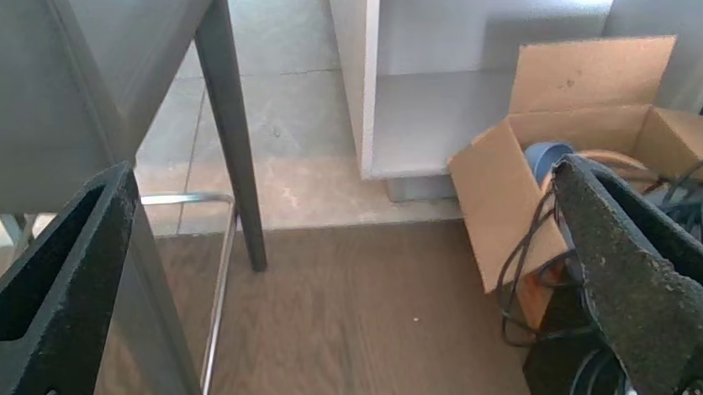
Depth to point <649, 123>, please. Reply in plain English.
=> Point <649, 123> lies at roughly 91.7 cm from the camera.
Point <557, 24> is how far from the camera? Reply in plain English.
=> Measured from the camera, point <557, 24> is 117.2 cm away.
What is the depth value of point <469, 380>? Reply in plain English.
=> Point <469, 380> lies at roughly 79.9 cm from the camera.
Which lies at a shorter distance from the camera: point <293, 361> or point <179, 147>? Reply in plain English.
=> In the comparison between point <293, 361> and point <179, 147>, the closer to the camera is point <293, 361>.
